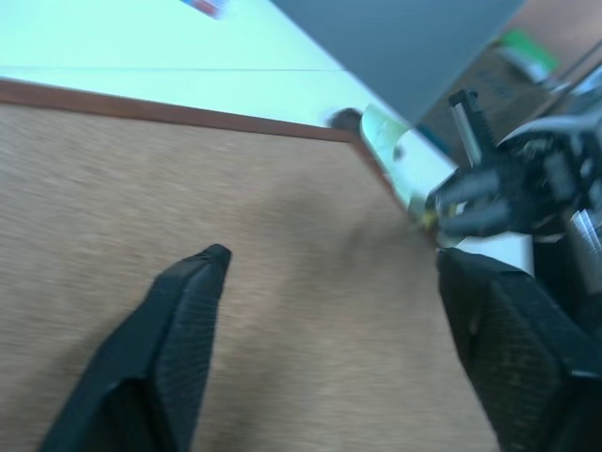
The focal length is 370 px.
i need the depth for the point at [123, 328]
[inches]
2.5 inches, roughly.

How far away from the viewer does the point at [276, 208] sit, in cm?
23.9 centimeters, roughly.

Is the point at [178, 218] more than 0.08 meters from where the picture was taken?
Yes

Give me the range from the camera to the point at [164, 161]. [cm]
I'd estimate 20.8 centimeters.

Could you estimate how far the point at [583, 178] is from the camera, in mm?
It's roughly 170 millimeters from the lens.

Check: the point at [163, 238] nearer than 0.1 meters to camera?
No

